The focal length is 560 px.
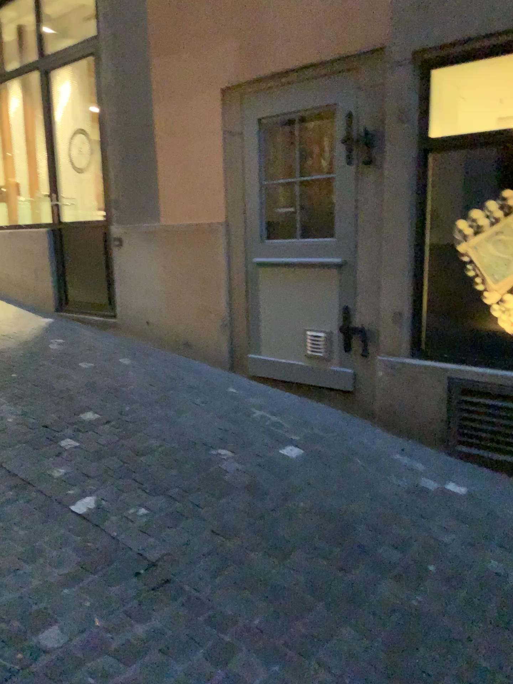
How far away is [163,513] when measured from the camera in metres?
2.46

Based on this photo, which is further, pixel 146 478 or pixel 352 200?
pixel 352 200

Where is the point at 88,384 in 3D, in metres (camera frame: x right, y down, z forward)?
(-1.14, 0.34, 3.85)

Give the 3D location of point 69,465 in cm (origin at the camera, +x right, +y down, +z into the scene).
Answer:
(-93, 65, 282)

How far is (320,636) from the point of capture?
1845 millimetres

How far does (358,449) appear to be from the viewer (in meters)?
3.19

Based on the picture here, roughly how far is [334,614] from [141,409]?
1938 millimetres

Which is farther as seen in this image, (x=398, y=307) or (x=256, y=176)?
(x=256, y=176)

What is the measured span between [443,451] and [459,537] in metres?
0.81

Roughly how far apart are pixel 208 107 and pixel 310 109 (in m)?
0.87

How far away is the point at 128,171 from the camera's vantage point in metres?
4.72

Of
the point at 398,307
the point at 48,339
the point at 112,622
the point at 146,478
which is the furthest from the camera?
the point at 48,339

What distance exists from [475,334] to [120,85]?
3.44 m

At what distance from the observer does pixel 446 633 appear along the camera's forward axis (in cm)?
188

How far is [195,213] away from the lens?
4.28 meters

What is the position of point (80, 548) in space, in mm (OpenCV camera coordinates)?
(-681, 829, 2195)

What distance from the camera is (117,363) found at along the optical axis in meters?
4.29

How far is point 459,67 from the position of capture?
11.1 feet

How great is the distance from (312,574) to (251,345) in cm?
217

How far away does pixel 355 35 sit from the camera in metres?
3.21

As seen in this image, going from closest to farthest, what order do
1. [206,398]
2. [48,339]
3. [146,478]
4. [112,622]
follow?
1. [112,622]
2. [146,478]
3. [206,398]
4. [48,339]

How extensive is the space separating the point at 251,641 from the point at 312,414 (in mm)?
1906

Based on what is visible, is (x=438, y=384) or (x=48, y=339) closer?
(x=438, y=384)
